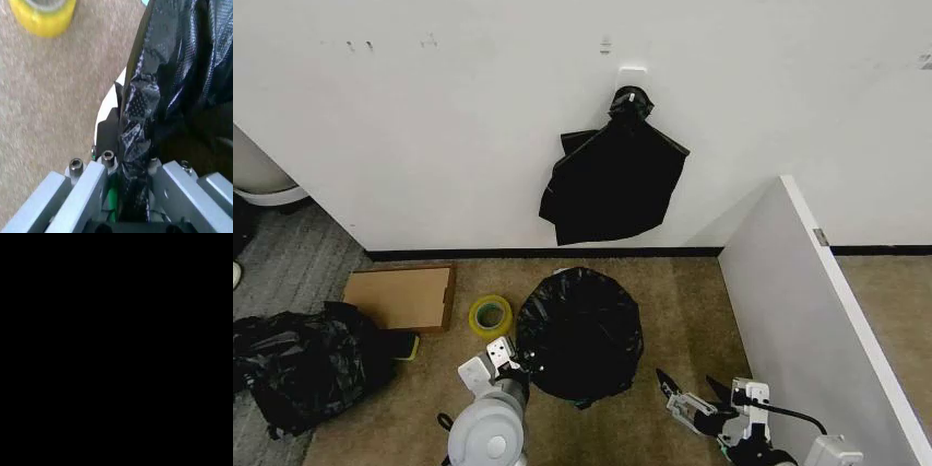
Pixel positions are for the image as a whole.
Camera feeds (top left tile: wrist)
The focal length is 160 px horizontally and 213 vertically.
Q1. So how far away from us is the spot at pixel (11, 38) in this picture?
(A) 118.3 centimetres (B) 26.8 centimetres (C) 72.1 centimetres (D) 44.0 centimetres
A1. B

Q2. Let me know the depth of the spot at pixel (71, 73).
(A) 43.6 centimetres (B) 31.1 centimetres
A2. B

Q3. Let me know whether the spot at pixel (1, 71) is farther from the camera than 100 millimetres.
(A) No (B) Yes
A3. B

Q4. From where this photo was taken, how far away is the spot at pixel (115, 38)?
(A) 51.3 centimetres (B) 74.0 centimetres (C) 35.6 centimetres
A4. C

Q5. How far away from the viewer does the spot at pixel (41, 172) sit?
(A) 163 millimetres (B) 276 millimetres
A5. B

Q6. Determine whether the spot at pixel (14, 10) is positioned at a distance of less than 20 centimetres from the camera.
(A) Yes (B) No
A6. B

